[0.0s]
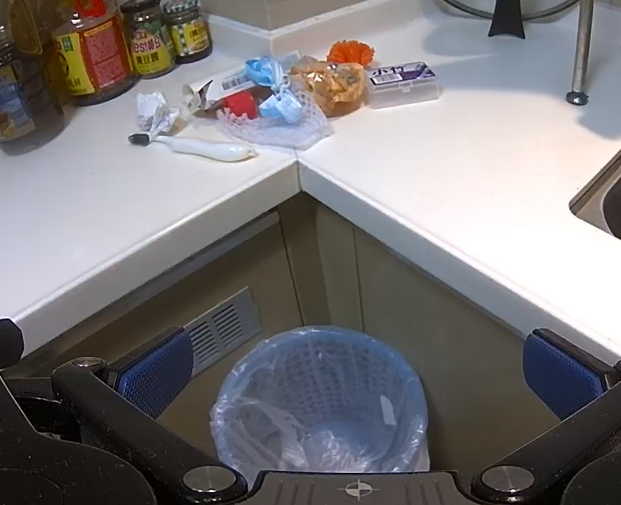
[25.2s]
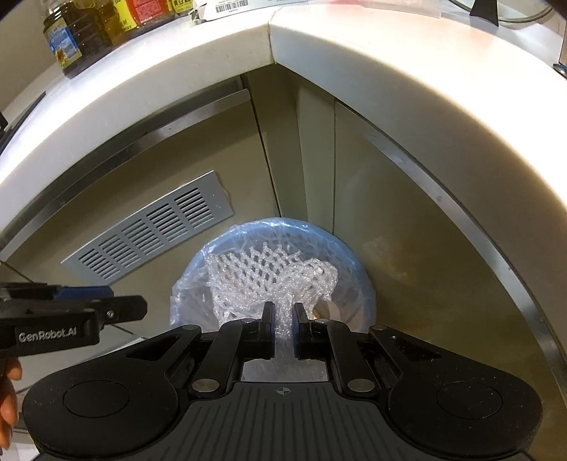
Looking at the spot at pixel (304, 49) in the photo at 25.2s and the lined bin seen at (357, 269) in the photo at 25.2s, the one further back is the lined bin seen at (357, 269) in the photo at 25.2s.
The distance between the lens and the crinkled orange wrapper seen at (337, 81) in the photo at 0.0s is 0.542 m.
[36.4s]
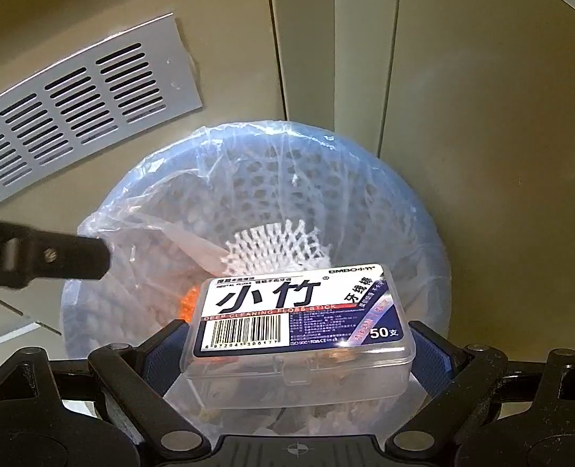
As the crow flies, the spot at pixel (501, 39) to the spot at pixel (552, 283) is 0.100 m.
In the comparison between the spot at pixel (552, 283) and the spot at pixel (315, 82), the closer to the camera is the spot at pixel (552, 283).
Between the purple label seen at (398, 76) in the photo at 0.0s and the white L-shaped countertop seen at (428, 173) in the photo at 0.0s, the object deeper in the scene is the purple label.
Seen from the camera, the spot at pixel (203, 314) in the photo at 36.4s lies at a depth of 0.136 m.
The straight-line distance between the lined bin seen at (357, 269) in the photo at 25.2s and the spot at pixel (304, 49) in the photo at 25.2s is 0.232 m.
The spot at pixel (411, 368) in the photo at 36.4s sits 0.117 m from the camera.
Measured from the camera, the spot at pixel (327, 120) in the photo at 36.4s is 0.329 m away.
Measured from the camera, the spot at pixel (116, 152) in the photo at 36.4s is 0.268 m away.
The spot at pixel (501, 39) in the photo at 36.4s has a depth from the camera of 0.116 m.
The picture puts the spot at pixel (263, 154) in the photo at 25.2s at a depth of 0.283 m.
